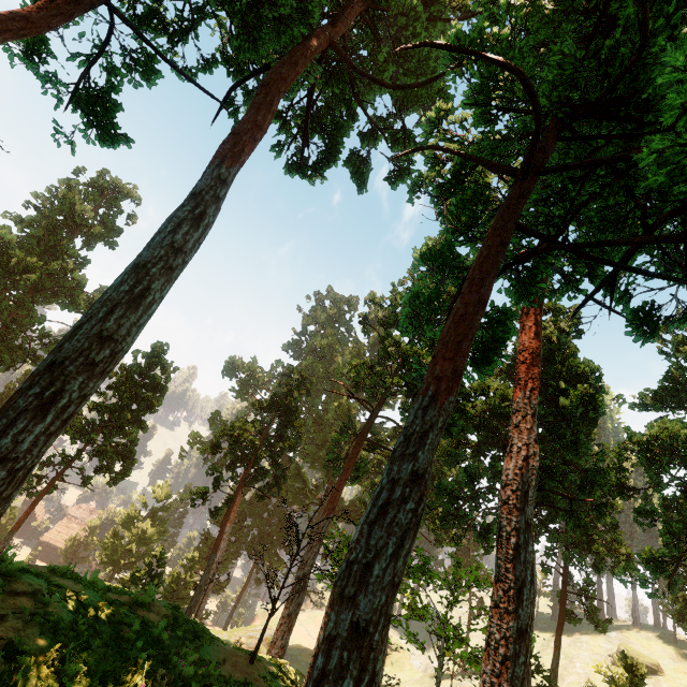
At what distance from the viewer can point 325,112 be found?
72.8 feet

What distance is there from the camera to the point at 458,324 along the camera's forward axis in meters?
4.86

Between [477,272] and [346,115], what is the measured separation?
19.2 metres

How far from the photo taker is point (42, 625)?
628 cm

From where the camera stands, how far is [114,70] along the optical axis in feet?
44.1

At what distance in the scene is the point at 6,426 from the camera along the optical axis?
19.1 ft

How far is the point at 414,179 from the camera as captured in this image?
37.4ft

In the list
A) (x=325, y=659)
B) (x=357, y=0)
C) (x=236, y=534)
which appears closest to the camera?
(x=325, y=659)

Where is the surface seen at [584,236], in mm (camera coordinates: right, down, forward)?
(6298, -2791, 8977)

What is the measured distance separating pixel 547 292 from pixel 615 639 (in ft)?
264

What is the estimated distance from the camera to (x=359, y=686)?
2.75 m

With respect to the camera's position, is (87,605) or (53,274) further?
(53,274)

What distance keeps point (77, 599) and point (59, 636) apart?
2185mm

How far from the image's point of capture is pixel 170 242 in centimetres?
780

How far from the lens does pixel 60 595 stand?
782 centimetres

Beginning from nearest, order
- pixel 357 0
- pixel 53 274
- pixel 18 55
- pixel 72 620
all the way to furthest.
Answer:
1. pixel 72 620
2. pixel 18 55
3. pixel 357 0
4. pixel 53 274

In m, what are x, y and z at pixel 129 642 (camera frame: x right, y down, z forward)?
(-5.04, 7.03, 8.08)

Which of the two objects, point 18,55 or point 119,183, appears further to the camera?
point 119,183

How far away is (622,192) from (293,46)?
1169cm

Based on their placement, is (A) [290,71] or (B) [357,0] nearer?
(A) [290,71]

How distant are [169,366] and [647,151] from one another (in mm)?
38403

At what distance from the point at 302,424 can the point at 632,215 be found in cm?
3056

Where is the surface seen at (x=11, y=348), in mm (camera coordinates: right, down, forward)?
(-32582, 474, 33688)
